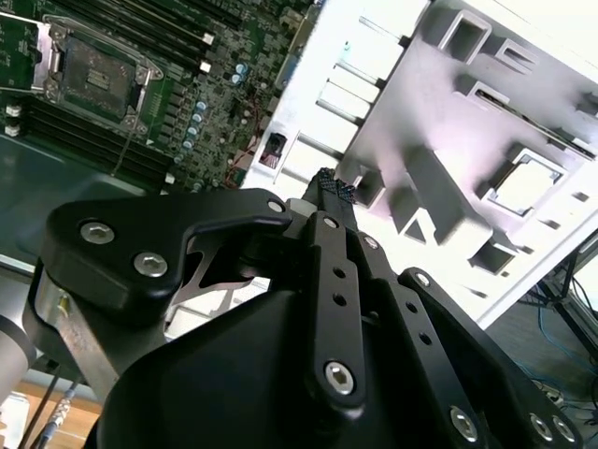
Operator: distance camera the surface at (465, 129)
(A) 7.1 cm (B) 20.8 cm (C) 12.2 cm (D) 35.4 cm
Robot: D
Operator: The surface at (60, 252): less than 4.2 cm from camera?
(A) Yes (B) No
Robot: B
Operator: Report the point-to-point distance between the surface at (394, 192) and the surface at (140, 166).
(A) 250.9 cm (B) 55.6 cm (C) 26.2 cm (D) 118.2 cm
Robot: C
Operator: Tell me the depth offset from the surface at (436, 295) to the surface at (394, 192).
(A) 16.6 cm (B) 28.2 cm
Robot: B
Operator: I'd like to know how much farther the surface at (187, 175) is than the surface at (443, 379) from where the camera is.
(A) 46.9 cm (B) 30.0 cm
Robot: B
